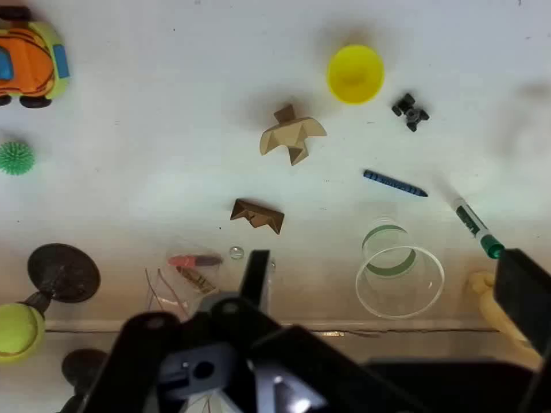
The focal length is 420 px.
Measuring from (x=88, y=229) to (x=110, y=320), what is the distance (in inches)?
5.94

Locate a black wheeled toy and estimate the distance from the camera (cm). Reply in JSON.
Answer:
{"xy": [411, 112], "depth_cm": 46.2}

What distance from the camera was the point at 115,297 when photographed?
0.613 meters

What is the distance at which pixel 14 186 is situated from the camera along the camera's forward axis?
1.798 feet

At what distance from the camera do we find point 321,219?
1.750ft

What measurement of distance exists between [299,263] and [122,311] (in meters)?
0.268

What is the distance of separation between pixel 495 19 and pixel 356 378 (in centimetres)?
46.3

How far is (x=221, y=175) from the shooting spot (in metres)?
0.518

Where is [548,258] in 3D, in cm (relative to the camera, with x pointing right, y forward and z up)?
(36.5, 53.8, -7.0)

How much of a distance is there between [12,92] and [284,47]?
282 mm

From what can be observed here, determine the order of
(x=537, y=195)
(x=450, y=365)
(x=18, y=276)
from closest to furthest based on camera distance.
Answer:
(x=450, y=365)
(x=537, y=195)
(x=18, y=276)

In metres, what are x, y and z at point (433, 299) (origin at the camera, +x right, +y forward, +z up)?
(0.214, 0.556, -0.126)

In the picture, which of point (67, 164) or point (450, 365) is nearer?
point (450, 365)

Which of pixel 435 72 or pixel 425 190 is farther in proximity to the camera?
pixel 425 190

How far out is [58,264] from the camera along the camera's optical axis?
0.585m

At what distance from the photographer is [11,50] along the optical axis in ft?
1.406

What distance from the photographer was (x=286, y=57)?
45.4 centimetres

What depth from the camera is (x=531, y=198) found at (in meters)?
0.502
